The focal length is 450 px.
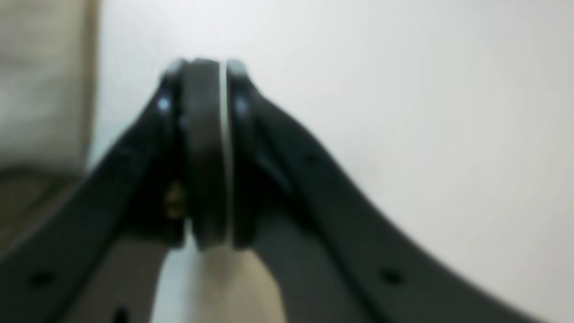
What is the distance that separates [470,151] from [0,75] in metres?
0.15

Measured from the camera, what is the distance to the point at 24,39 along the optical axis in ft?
0.44

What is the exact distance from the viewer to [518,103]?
0.15 metres

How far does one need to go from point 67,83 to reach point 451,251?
12.8cm

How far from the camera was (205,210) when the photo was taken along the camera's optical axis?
0.09 meters

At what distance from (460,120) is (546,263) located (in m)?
0.05

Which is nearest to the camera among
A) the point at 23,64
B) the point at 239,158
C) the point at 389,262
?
the point at 389,262

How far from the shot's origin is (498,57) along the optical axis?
15.2 centimetres

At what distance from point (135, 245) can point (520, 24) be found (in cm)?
14.2

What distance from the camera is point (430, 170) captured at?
143 mm

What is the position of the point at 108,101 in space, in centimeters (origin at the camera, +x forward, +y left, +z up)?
(13.6, 5.7, 1.9)

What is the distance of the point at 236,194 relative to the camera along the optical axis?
0.10m

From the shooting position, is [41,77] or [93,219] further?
[41,77]

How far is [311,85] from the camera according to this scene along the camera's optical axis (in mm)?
144

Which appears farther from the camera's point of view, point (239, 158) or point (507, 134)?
point (507, 134)

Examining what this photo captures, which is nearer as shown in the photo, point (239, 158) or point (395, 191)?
point (239, 158)

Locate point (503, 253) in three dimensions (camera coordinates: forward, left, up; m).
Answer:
(0.142, -0.061, -0.026)

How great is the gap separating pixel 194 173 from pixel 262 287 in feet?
0.19

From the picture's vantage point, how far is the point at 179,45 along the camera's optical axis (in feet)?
0.46

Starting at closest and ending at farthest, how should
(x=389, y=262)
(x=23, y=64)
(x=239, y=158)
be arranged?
1. (x=389, y=262)
2. (x=239, y=158)
3. (x=23, y=64)

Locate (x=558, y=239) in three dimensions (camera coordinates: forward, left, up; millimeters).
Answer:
(144, -77, -22)

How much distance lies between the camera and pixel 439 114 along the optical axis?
146 mm

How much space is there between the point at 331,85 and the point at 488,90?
0.05 meters
